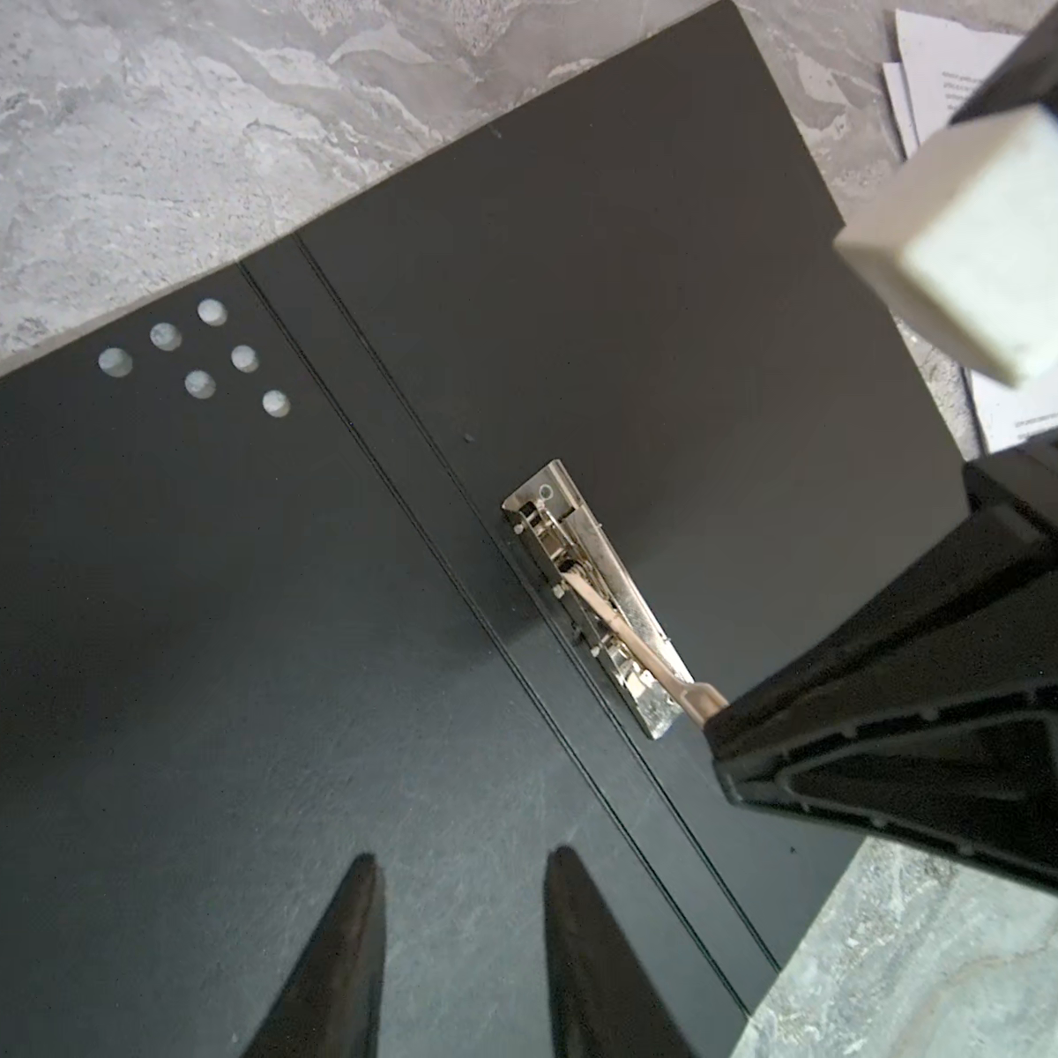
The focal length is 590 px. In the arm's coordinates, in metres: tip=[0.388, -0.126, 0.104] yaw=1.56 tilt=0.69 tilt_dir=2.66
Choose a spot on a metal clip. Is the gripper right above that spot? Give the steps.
Metal clip: at (554, 523)
Spot straight below the gripper: (352, 770)
Gap right in the picture: about 0.067 m
Gap up in the picture: about 0.073 m
Picture right, in the arm's axes = (cos(yaw), sin(yaw)) = (cos(1.56), sin(1.56)) = (0.011, 1.000)
Picture up, in the arm's axes = (-sin(yaw), cos(yaw)) = (-1.000, 0.011)
Move = gap right * picture right + gap up * picture up = 0.067 * (0.011, 1.000) + 0.073 * (-1.000, 0.011) = (-0.072, 0.068) m
New position = tip + move = (0.388, -0.126) + (-0.072, 0.068) = (0.316, -0.058) m
Length of the move = sqrt((-0.072)^2 + 0.068^2) = 0.099 m
Lined up (within 0.02 m)? 0.099 >= 0.02, so no
